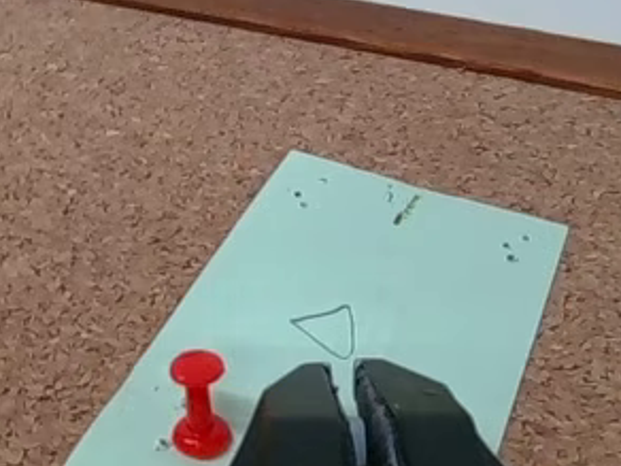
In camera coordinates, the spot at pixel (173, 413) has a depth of 11.0 centimetres.
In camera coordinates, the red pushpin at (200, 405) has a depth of 10.3 centimetres.
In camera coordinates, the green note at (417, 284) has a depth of 13.1 centimetres.
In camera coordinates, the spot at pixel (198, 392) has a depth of 10.2 centimetres.
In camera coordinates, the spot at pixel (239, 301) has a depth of 12.7 centimetres.
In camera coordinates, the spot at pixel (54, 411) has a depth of 11.0 centimetres.
